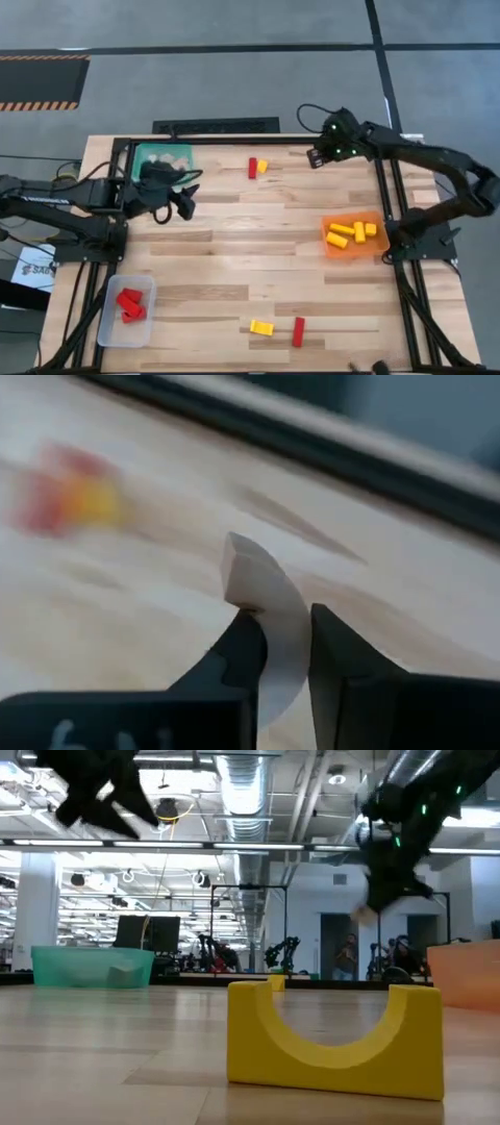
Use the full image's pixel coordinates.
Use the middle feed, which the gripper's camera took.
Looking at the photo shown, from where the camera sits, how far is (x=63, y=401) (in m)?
0.298

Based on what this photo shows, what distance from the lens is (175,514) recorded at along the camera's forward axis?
0.855 ft

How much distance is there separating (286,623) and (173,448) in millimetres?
222

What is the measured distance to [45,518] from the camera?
0.274m

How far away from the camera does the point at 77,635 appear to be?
0.249m

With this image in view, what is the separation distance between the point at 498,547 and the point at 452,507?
4.0 centimetres

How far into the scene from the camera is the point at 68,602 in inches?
10.08

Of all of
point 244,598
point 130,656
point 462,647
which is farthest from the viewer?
point 130,656

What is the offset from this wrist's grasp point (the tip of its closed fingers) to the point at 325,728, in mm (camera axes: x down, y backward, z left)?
(17, 36, -9)

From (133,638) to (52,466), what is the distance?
168 millimetres

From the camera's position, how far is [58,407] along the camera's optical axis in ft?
0.975

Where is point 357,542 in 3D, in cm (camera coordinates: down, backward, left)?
(-1.4, -23.8, -7.5)

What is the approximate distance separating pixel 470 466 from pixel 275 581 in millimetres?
227

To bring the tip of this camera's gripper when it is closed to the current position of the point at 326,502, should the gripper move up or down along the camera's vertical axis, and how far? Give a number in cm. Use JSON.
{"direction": "up", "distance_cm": 6.3}

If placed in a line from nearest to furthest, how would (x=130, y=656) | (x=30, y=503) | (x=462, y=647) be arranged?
(x=462, y=647)
(x=130, y=656)
(x=30, y=503)

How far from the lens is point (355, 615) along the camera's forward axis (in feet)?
0.749

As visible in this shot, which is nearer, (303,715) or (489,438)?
(303,715)

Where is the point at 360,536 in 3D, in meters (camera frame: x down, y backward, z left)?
(-0.018, -0.239, -0.077)

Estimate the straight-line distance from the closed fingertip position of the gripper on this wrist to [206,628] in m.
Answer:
0.138

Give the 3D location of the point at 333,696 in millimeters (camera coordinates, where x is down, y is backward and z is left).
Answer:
(27, -68, -17)

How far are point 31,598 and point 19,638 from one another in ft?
0.106

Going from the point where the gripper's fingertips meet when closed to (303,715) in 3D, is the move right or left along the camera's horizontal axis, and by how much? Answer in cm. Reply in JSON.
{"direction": "right", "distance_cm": 2.8}

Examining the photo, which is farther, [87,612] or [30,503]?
[30,503]

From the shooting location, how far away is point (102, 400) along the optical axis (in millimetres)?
292

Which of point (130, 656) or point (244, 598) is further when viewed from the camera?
point (130, 656)

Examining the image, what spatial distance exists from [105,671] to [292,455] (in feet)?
0.687

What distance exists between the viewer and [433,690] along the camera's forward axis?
1.55 inches
